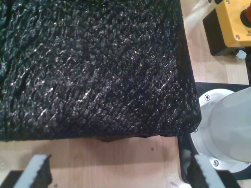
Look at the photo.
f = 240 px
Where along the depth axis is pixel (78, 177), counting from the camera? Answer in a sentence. The estimated depth of pixel (78, 177) from the camera is 29.3 centimetres.
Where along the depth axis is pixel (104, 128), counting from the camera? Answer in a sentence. The estimated depth of pixel (104, 128) from the camera is 21.7 centimetres.
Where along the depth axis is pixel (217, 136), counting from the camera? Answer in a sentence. The estimated depth of pixel (217, 136) from the camera is 31.0 centimetres.
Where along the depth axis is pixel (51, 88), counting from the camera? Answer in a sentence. The estimated depth of pixel (51, 88) from the camera is 21.0 centimetres.
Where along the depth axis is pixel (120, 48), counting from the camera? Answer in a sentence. The estimated depth of pixel (120, 48) from the camera is 24.1 centimetres.
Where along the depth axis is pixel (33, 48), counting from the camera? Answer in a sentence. The estimated depth of pixel (33, 48) from the camera is 21.6 centimetres.
